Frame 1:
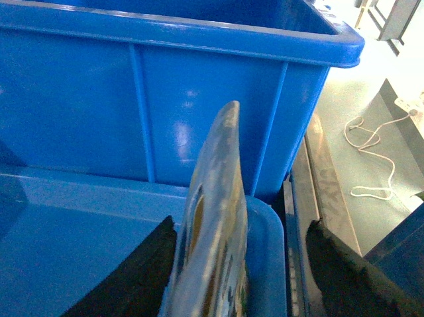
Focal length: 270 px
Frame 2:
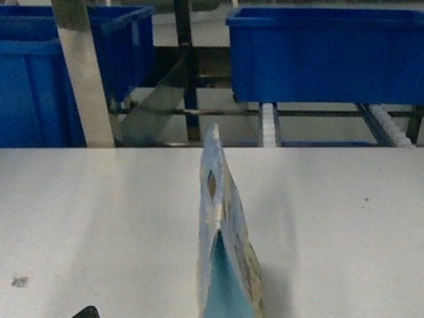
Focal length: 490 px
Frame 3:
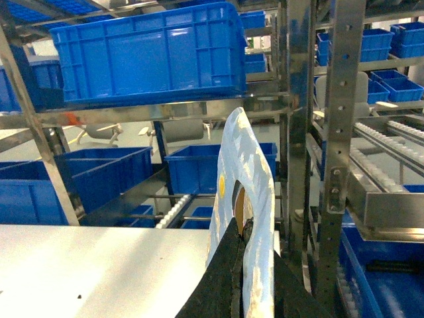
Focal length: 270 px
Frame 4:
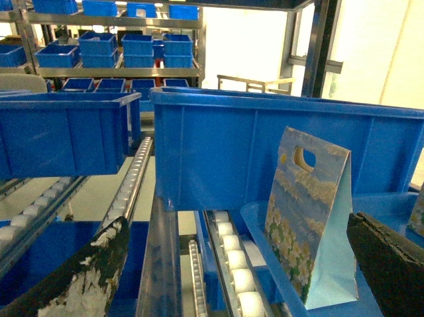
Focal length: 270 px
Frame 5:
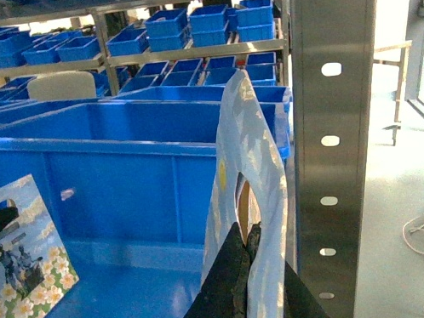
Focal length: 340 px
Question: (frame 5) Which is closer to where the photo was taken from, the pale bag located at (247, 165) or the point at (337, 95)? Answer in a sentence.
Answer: Looking at the pale bag located at (247, 165) and the point at (337, 95), what sits nearer the lens is the pale bag located at (247, 165).

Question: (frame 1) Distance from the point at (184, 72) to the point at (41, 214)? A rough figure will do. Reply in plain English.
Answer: Straight-line distance, the point at (41, 214) to the point at (184, 72): 20 cm.

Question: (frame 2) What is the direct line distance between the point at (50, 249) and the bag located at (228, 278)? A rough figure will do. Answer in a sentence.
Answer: The bag located at (228, 278) lies at a distance from the point at (50, 249) of about 27 cm.

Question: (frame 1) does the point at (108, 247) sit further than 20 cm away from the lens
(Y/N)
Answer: Y

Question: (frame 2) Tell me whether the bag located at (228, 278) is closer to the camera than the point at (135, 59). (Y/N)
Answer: Y

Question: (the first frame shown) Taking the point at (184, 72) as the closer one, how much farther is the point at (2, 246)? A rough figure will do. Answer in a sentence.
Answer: The depth of the point at (2, 246) minus the depth of the point at (184, 72) comes out to 6 cm.

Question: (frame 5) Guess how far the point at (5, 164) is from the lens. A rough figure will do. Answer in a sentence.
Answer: The point at (5, 164) has a depth from the camera of 50 cm.

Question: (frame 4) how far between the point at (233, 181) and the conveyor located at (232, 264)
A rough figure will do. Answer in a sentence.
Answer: A straight line from the point at (233, 181) to the conveyor located at (232, 264) would be 12 cm long.

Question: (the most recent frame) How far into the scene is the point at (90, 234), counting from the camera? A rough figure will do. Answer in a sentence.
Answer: The point at (90, 234) appears at a camera distance of 51 cm.

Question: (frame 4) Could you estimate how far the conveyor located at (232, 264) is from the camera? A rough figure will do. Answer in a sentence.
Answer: Seen from the camera, the conveyor located at (232, 264) lies at a depth of 32 cm.

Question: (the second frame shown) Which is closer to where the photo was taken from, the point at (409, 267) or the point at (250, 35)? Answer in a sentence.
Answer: Out of the point at (409, 267) and the point at (250, 35), closest to the camera is the point at (409, 267).

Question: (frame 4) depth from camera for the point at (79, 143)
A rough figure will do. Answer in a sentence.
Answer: The point at (79, 143) is at a depth of 59 cm.

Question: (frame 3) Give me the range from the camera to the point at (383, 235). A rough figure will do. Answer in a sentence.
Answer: The distance from the camera to the point at (383, 235) is 52 cm.

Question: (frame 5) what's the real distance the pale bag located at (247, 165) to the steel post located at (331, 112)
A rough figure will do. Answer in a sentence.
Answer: The distance separating the pale bag located at (247, 165) and the steel post located at (331, 112) is roughly 18 cm.

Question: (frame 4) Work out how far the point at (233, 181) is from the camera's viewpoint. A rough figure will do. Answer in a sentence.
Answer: The camera's distance to the point at (233, 181) comes out to 40 cm.

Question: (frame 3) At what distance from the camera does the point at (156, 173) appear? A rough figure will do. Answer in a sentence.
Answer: The distance between the lens and the point at (156, 173) is 134 cm.

